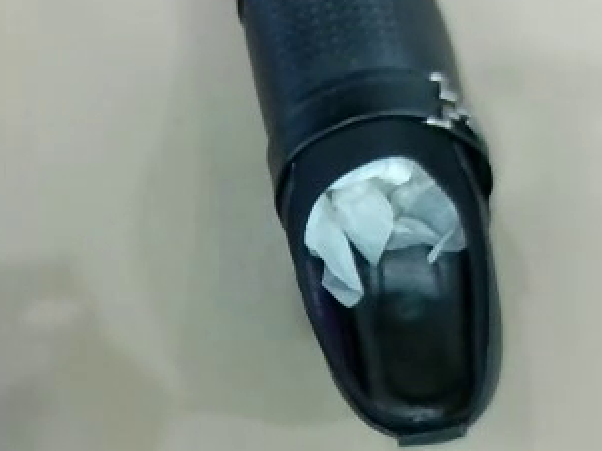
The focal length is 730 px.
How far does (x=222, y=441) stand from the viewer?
0.361 meters

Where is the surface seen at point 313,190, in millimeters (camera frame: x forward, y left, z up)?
(252, -4, 12)

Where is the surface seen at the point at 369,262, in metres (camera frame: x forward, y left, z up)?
(0.252, -0.024, -0.013)

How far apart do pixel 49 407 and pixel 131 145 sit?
14.8 centimetres

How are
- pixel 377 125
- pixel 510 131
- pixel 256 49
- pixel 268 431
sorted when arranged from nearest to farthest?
pixel 377 125 < pixel 256 49 < pixel 510 131 < pixel 268 431

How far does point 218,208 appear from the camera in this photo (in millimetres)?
352

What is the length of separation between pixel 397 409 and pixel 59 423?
0.206 meters

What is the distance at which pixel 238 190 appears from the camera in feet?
1.148

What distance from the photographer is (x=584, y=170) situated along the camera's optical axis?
1.081ft

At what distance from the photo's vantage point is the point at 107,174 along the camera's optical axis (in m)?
0.358

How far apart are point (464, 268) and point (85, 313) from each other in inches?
7.98

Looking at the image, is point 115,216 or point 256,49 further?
point 115,216

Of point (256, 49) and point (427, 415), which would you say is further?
point (256, 49)

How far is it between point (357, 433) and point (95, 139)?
0.645ft

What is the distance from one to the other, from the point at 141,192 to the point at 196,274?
0.161 ft

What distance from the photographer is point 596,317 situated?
1.094 feet

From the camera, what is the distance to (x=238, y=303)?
0.354 metres

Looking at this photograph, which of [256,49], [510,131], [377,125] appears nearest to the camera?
[377,125]

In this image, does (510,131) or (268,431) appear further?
(268,431)

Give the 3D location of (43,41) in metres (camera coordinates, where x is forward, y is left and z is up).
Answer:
(0.357, 0.132, 0.097)

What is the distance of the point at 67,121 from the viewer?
1.175 feet

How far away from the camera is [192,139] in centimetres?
35.1

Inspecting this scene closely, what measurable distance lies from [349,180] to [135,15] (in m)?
0.168
